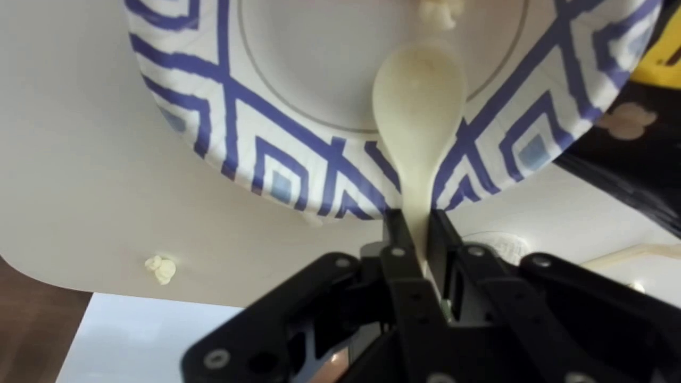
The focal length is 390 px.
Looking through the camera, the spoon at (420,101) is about 0.163m away.
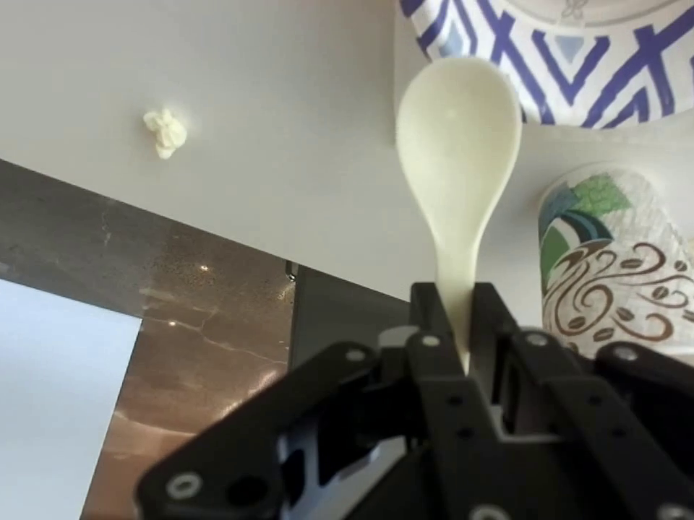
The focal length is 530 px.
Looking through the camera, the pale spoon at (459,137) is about 0.160m away.
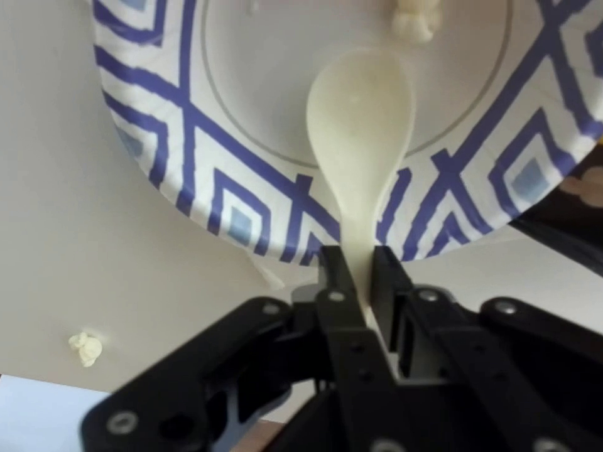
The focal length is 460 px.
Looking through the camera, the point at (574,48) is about 0.133m away.
